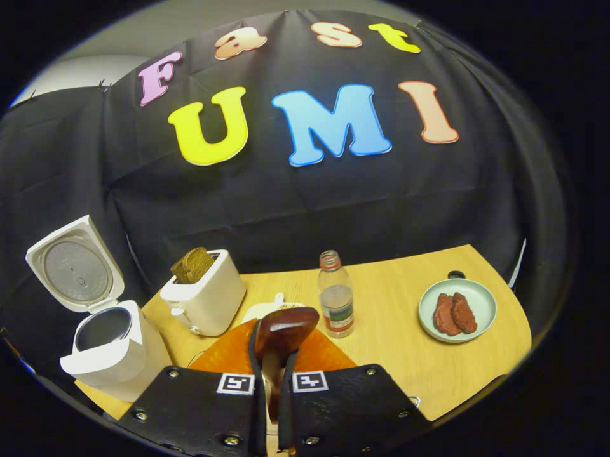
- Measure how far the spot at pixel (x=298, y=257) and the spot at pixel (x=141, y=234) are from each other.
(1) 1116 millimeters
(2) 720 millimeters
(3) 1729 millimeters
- (2) 720 millimeters
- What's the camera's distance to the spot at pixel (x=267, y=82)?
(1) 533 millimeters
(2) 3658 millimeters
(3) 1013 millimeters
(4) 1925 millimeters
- (1) 533 millimeters
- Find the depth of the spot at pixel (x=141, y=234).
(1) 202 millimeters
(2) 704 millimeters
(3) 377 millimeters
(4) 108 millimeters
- (2) 704 millimeters
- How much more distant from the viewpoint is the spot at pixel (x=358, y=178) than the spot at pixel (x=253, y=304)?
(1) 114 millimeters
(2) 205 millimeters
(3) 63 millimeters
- (1) 114 millimeters
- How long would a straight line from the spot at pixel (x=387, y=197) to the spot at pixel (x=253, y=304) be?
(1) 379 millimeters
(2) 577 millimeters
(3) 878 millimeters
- (2) 577 millimeters
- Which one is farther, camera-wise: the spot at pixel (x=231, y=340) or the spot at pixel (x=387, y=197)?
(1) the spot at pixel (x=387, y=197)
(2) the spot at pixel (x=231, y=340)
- (1) the spot at pixel (x=387, y=197)
